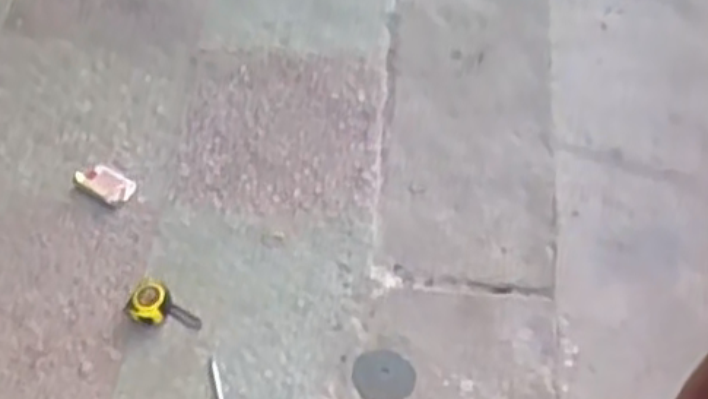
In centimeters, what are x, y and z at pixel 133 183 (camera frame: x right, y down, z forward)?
(-38.9, -2.8, 174.6)

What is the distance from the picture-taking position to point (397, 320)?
1586 mm

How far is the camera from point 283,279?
1613 millimetres

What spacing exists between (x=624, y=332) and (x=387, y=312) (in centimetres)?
39.1

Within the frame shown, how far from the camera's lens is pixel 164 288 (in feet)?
5.17

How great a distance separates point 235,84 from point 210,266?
403 millimetres

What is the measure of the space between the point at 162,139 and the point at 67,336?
425 mm

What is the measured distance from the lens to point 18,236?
1.72 m

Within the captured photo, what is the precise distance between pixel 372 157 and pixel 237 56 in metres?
0.36

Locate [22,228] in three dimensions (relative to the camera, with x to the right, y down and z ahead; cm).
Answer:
(-57.8, 5.1, 172.7)

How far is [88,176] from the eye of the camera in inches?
68.75

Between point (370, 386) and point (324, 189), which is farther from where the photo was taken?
point (324, 189)

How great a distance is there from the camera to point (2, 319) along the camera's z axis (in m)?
1.61

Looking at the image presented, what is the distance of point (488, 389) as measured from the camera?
1.53 metres

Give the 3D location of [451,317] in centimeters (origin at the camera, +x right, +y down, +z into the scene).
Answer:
(15.8, 19.1, 158.6)

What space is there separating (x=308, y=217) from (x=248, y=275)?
15.2 centimetres

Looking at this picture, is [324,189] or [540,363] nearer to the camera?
[540,363]

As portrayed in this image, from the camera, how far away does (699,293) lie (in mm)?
1693

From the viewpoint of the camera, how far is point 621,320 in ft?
5.34

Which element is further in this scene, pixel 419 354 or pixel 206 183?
pixel 206 183

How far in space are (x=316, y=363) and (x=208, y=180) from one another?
1.338 ft
